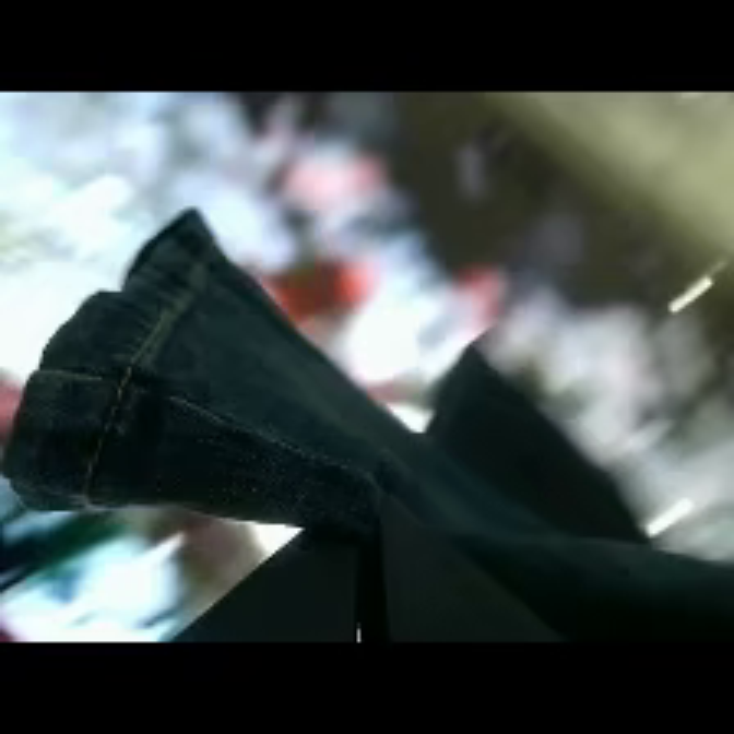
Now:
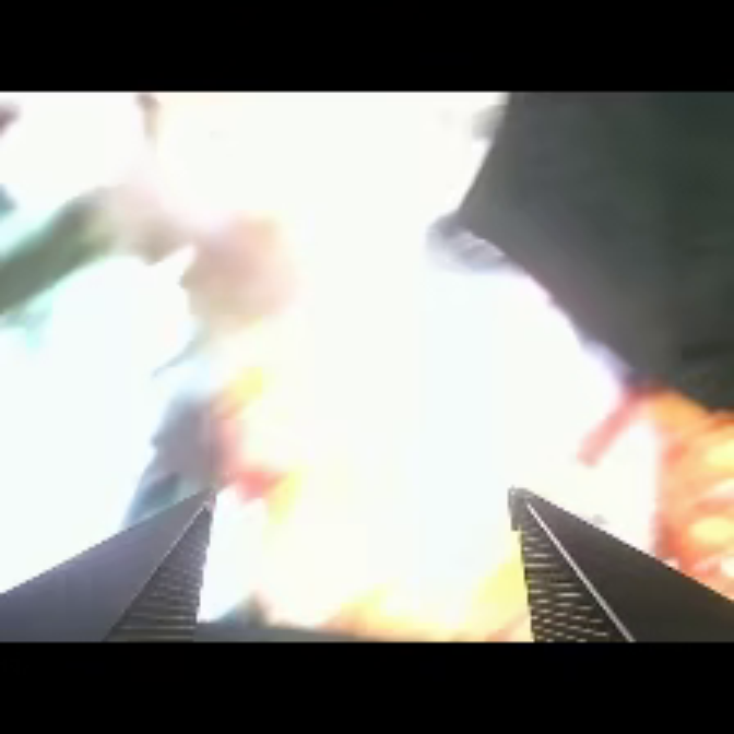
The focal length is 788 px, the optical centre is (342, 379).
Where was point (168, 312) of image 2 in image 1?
[157, 585]
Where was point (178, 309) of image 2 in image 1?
[164, 583]
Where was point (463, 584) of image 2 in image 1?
out of view
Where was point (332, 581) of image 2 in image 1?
out of view
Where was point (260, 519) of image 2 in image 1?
out of view
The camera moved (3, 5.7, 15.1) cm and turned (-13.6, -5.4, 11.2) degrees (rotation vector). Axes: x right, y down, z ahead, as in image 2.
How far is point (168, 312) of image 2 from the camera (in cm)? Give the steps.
Same point in image 1: (157, 585)
Lens distortion: small
Corrected for the turn = (157, 585) rotated by (13.6, 5.4, -11.2) degrees = (262, 416)
Disparity in y = 416 - 312 = 104 px
Pixels from centre = 416 - 379 = 37 px
Depth = (focal length · move down - pixels from centre · move ahead) / disparity = (788 · 5.7 - 37 · 15.1) / 104 = (4491.6 - 558.7) / 104 = 3932.9 / 104 = 37.8 cm
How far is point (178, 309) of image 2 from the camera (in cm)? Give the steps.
Same point in image 1: (164, 583)
Lens distortion: small
Corrected for the turn = (164, 583) rotated by (13.6, 5.4, -11.2) degrees = (268, 413)
Disparity in y = 413 - 309 = 104 px
Pixels from centre = 413 - 379 = 34 px
Depth = (focal length · move down - pixels from centre · move ahead) / disparity = (788 · 5.7 - 34 · 15.1) / 104 = (4491.6 - 513.4) / 104 = 3978.2 / 104 = 38.3 cm
